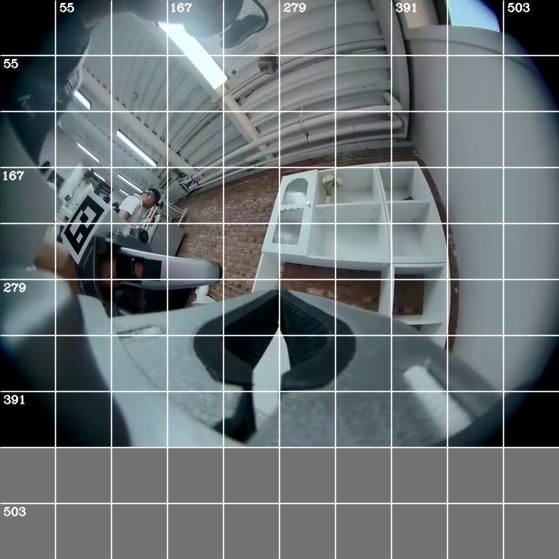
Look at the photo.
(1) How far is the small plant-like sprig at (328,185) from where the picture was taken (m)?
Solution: 0.914
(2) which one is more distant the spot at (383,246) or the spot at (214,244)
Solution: spot at (214,244)
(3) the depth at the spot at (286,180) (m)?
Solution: 1.095
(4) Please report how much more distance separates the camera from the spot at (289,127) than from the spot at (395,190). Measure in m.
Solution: 0.484
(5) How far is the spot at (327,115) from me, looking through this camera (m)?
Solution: 1.097
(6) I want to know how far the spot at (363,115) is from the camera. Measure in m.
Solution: 0.951
